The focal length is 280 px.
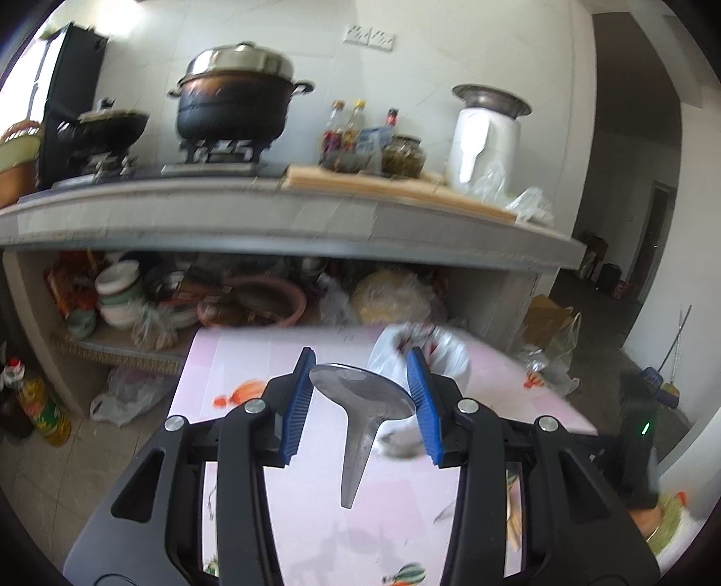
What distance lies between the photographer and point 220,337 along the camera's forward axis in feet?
1.554

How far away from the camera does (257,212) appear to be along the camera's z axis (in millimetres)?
367

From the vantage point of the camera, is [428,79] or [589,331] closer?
[428,79]

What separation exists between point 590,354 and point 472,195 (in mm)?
1920

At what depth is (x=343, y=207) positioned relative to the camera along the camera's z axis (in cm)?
39.2

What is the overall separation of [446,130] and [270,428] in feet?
3.559

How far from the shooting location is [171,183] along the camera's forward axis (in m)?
0.321

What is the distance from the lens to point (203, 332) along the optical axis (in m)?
0.470

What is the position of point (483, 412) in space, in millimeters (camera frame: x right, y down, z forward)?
(37, 38, 72)

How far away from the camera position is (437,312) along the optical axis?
0.791 m

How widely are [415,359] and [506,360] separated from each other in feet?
1.926

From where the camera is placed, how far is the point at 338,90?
0.751m

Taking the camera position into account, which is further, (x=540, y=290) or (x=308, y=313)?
(x=540, y=290)

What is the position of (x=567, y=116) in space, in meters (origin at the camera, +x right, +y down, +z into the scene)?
(1.054, -0.873, 0.925)

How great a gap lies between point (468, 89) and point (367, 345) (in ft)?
2.646

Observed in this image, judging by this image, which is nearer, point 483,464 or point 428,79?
point 483,464

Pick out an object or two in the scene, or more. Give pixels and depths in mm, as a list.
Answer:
- metal spoon (363, 392): 104 mm
- pink counter (253, 361): 451 mm

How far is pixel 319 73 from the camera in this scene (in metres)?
0.710
